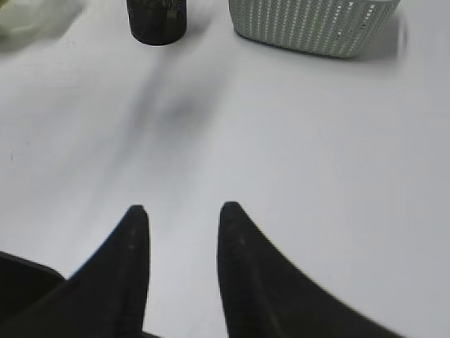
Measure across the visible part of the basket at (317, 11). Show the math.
Actual span: about 17.4 cm
Opposite edges: (231, 13), (392, 13)
Apparent span = 392 - 231 = 161 px
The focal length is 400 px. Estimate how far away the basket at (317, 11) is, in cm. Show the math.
Distance = focal length * actual span / apparent span = 400 * 17.4 / 161 = 43.2 cm
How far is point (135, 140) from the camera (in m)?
0.410
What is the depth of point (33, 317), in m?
0.067
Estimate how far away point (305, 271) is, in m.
0.324
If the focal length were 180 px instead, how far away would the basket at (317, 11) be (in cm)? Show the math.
Distance = focal length * actual span / apparent span = 180 * 17.4 / 161 = 19.5 cm
